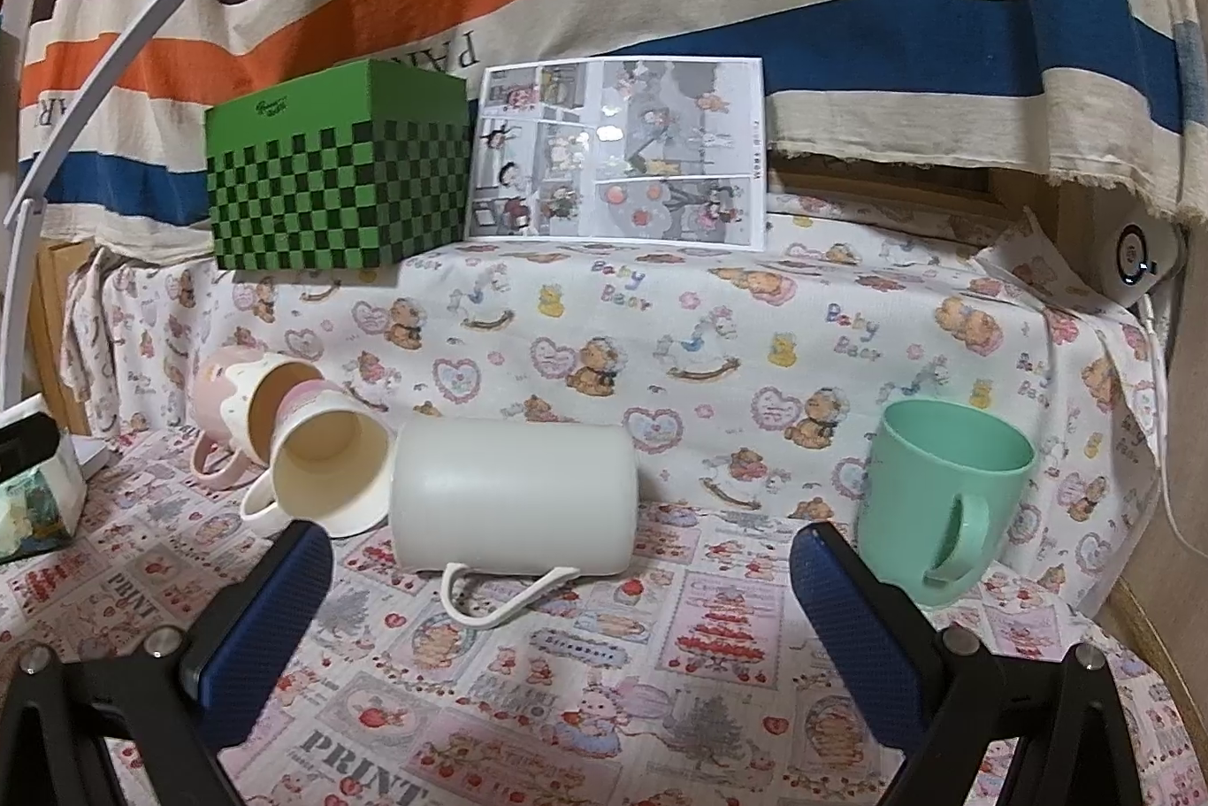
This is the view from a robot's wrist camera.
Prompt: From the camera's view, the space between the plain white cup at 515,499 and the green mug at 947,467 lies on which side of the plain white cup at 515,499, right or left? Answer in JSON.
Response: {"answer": "right"}

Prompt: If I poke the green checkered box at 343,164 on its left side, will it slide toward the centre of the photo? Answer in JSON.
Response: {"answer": "yes"}

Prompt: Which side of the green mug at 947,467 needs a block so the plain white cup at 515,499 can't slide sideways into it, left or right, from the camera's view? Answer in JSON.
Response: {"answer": "left"}

